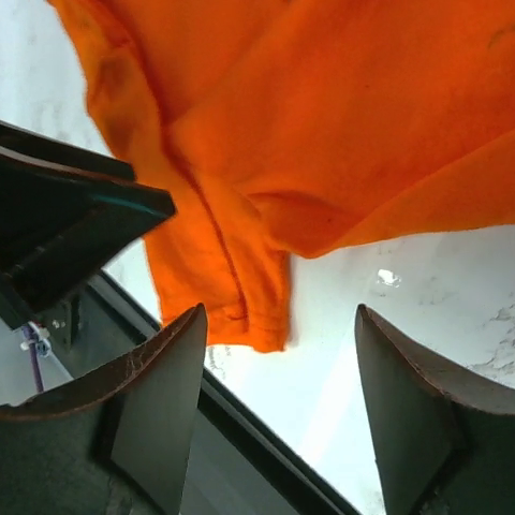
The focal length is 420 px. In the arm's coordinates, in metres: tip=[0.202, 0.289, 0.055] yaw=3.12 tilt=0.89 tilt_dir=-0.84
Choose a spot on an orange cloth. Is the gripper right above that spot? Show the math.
Orange cloth: at (305, 128)
Spot straight below the gripper: (347, 285)
Gap right in the picture ~ -0.017 m
Gap up in the picture ~ 0.066 m
Picture right, in the arm's axes = (cos(yaw), sin(yaw)) = (cos(3.12), sin(3.12)) = (-1.000, 0.022)
Picture up, in the arm's axes = (-sin(yaw), cos(yaw)) = (-0.022, -1.000)
Move = gap right * picture right + gap up * picture up = -0.017 * (-1.000, 0.022) + 0.066 * (-0.022, -1.000) = (0.016, -0.066) m
Target = tip + move = (0.202, 0.289) + (0.016, -0.066) = (0.218, 0.223) m
Length of the move = sqrt(0.016**2 + (-0.066)**2) = 0.068 m
Lined up (within 0.02 m)? 0.068 >= 0.02, so no
